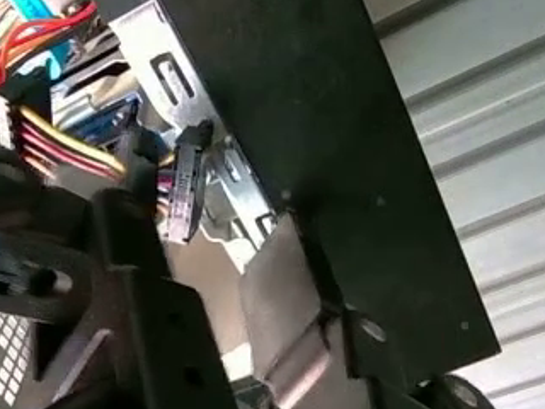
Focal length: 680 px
The nearer to the camera, of the spot at (280,210) and the spot at (33,201), is the spot at (33,201).
The nearer to the camera, of the spot at (315,316) and the spot at (179,89), is the spot at (315,316).
The nearer to the camera, of the spot at (143,304) and the spot at (201,77), is the spot at (143,304).
From where the picture was taken, the spot at (251,247) is about 18.3 centimetres away.
